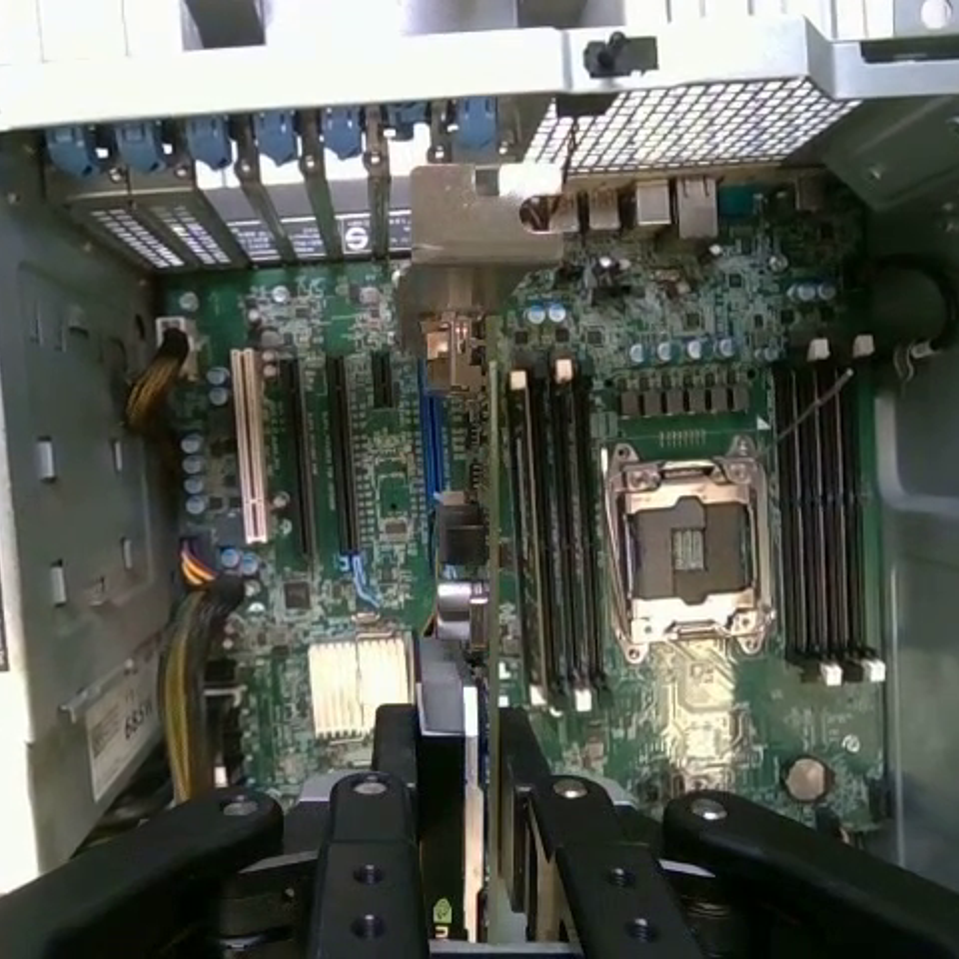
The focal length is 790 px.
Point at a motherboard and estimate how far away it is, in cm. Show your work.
Location: (682, 510)
Edge pixels: (186, 545), (876, 503)
Size in pixels = sqrt((876 - 186)^2 + (545 - 503)^2) = 691 px
Real size ≈ 31.6 cm
Depth = focal length * real size / size in pixels = 790 * 31.6 / 691 = 36.1 cm
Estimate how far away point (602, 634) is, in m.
0.37
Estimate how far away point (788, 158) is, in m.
0.32
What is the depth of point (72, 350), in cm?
26.6
